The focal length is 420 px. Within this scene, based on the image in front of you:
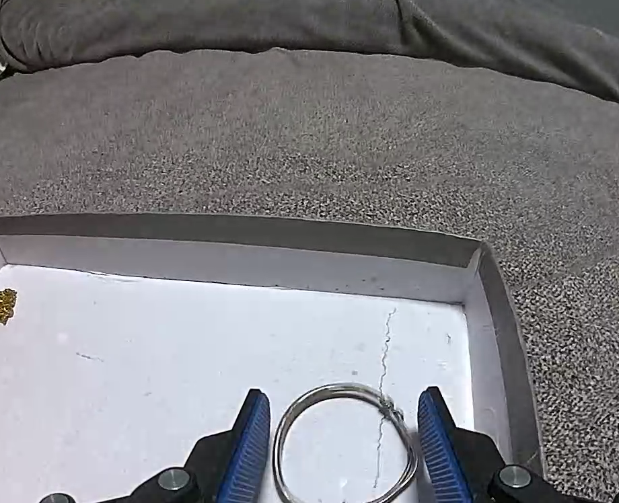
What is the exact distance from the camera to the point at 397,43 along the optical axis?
1.882 ft

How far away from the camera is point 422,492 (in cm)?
11.0

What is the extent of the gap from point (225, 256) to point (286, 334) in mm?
48

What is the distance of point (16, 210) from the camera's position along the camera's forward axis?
0.277 meters

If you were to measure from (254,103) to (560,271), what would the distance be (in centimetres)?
33.1

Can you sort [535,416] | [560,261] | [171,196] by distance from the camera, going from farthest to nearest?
[171,196] → [560,261] → [535,416]

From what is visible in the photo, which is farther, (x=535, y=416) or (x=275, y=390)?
(x=275, y=390)

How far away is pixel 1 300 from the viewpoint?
19.3cm

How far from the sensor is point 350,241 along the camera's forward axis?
17.0 centimetres

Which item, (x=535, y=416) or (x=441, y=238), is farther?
(x=441, y=238)

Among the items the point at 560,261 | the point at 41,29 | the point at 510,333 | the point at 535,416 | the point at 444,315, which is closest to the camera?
the point at 535,416

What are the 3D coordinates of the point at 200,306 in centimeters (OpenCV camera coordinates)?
(-5.0, 2.4, 18.3)

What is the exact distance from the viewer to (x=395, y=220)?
0.767 ft

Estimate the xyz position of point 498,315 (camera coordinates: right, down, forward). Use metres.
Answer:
(0.066, 0.021, 0.133)

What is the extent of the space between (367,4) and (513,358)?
2.090ft

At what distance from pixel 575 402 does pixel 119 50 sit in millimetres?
859

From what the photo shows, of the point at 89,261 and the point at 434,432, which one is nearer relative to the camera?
the point at 434,432

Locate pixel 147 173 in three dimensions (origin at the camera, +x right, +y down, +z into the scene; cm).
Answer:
(-12.5, -6.3, 30.1)

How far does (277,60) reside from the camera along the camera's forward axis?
0.557m

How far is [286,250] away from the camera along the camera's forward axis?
0.179 meters

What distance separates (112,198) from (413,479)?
265mm

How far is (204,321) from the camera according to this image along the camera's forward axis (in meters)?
0.175

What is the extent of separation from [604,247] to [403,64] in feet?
1.366
